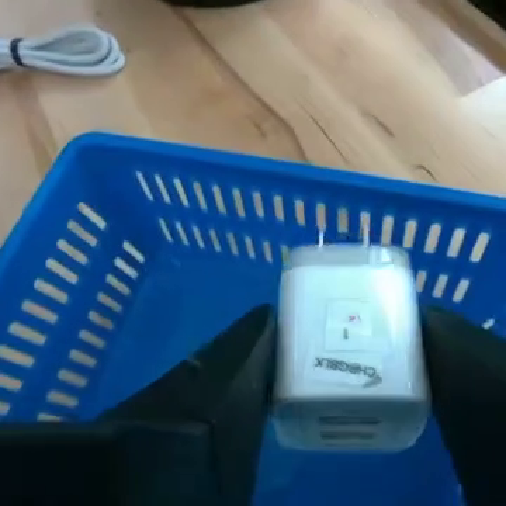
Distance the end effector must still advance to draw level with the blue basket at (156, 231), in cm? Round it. 7 cm
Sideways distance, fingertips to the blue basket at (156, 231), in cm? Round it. 7 cm to the left
